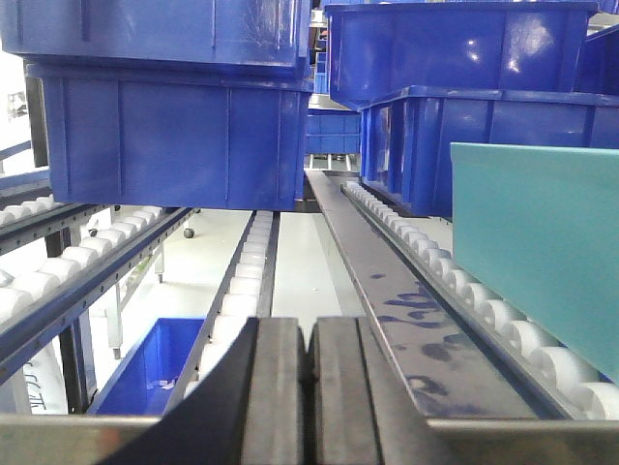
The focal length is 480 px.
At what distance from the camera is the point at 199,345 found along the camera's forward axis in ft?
1.23

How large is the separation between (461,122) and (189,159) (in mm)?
336

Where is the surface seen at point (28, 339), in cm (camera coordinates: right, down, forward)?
(-17.8, 8.5, 32.0)

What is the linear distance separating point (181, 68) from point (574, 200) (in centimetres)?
43.4

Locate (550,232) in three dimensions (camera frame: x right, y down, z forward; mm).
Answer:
(139, 12, 264)

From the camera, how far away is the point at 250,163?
60.7 centimetres

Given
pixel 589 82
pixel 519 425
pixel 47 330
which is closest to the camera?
pixel 519 425

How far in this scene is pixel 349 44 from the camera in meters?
0.81

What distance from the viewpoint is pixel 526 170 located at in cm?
28.5

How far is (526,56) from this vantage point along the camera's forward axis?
2.614 ft

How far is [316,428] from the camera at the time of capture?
7.7cm

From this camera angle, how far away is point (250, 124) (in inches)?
23.29

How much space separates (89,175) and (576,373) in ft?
1.81

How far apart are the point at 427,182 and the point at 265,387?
551mm

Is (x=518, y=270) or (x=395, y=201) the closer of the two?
(x=518, y=270)

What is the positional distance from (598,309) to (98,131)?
1.773 feet

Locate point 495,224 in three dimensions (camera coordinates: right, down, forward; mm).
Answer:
(133, 9, 322)

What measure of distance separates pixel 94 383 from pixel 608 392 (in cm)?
119.0

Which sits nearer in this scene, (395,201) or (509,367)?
(509,367)

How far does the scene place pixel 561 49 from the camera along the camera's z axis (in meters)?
0.77

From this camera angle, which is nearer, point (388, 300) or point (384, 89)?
point (388, 300)

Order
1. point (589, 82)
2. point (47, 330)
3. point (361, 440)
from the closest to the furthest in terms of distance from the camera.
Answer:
point (361, 440) < point (47, 330) < point (589, 82)

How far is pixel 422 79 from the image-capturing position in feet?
2.67
